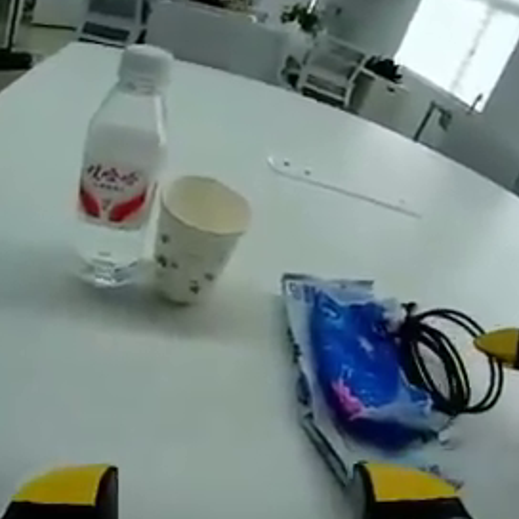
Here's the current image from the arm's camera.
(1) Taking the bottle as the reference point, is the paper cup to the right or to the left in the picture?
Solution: Right.
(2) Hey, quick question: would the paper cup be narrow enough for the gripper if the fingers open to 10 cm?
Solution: Yes.
